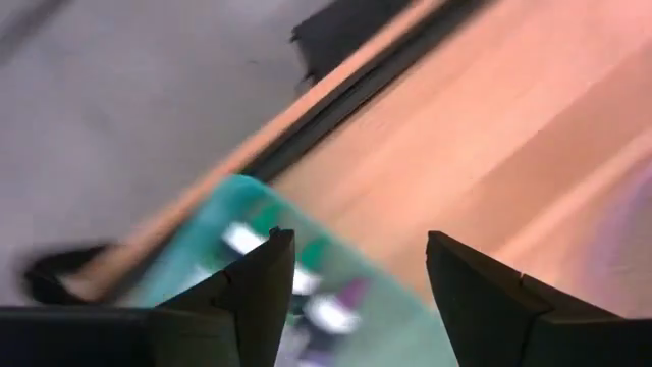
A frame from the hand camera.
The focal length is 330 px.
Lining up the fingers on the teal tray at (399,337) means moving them 40 millimeters to the right and 127 millimeters down.
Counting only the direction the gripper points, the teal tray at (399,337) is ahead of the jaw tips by 88 millimeters.
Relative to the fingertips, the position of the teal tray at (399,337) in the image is lower.
